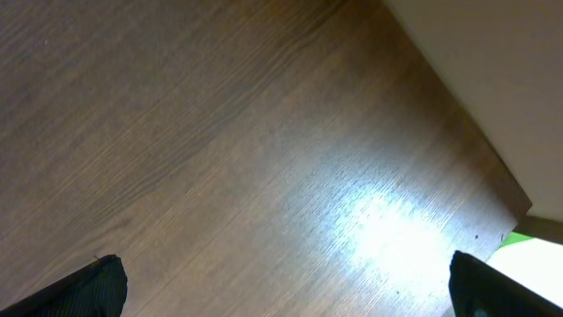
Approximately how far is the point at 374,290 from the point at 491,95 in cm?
27.2

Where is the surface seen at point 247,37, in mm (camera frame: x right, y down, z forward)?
(-37, -131, 339)

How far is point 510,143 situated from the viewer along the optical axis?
398mm

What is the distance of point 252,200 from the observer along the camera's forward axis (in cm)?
35.1

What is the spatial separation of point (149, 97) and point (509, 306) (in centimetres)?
32.3

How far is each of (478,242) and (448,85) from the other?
0.720ft

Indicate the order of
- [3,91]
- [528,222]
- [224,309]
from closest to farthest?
[3,91] < [224,309] < [528,222]

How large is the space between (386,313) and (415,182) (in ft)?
0.566

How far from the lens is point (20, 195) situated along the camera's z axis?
293 millimetres

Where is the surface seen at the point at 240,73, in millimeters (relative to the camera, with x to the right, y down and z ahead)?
(-44, -92, 339)

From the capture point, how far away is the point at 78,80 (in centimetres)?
30.0

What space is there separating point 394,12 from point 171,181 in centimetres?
32.7

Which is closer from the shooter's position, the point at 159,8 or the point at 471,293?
the point at 471,293

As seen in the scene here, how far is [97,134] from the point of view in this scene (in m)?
0.307

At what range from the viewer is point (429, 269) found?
419 mm

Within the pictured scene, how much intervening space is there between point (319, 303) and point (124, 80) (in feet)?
1.091

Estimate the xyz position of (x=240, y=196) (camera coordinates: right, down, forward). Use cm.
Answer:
(-4.5, 4.2, 34.8)

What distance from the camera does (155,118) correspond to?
1.050 ft

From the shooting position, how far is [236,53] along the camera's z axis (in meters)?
0.337

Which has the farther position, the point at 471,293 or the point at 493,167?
the point at 493,167

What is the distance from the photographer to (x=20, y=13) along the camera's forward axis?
0.284m

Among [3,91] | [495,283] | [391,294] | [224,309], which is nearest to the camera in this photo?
[495,283]

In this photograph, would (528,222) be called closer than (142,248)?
No
